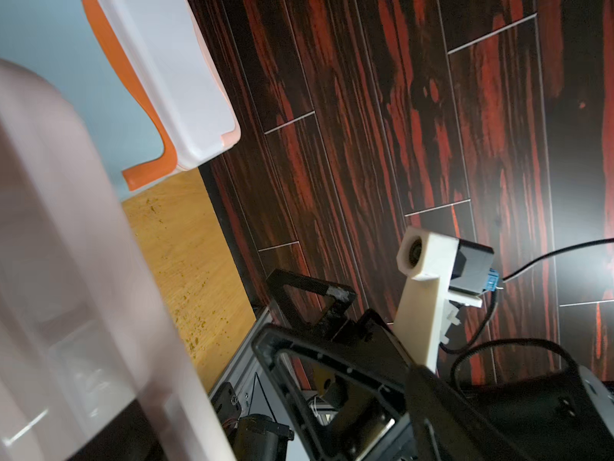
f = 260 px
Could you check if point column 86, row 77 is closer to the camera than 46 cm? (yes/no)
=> Yes
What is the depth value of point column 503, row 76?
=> The camera is separated from point column 503, row 76 by 40.7 cm.
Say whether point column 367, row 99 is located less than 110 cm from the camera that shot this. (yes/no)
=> Yes
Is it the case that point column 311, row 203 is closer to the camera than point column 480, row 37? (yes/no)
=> No
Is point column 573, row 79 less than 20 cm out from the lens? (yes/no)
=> No
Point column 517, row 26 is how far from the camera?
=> Measured from the camera, point column 517, row 26 is 38.6 cm away.
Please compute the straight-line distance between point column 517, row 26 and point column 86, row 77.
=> A straight line from point column 517, row 26 to point column 86, row 77 would be 52.9 cm long.
